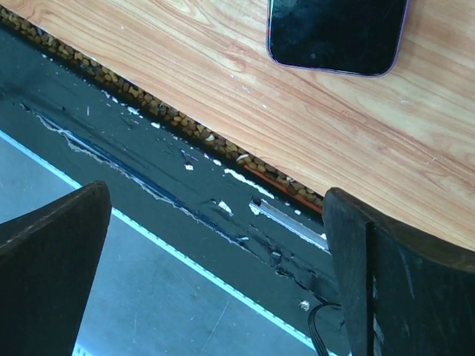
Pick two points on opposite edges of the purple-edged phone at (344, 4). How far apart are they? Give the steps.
Actual size ≈ 7.0 cm
Endpoints: (269, 1), (407, 8)
Size in pixels = √((407 − 269)² + (8 − 1)²) = 138 px
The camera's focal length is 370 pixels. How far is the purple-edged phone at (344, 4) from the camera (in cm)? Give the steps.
Distance = focal length × actual size ÷ size in pixels = 370 × 7.0 ÷ 138 = 18.8 cm
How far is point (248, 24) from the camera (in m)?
0.226
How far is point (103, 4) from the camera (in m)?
0.267
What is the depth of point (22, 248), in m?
0.087
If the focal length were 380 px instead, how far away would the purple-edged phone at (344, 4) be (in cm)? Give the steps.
Distance = focal length × actual size ÷ size in pixels = 380 × 7.0 ÷ 138 = 19.3 cm
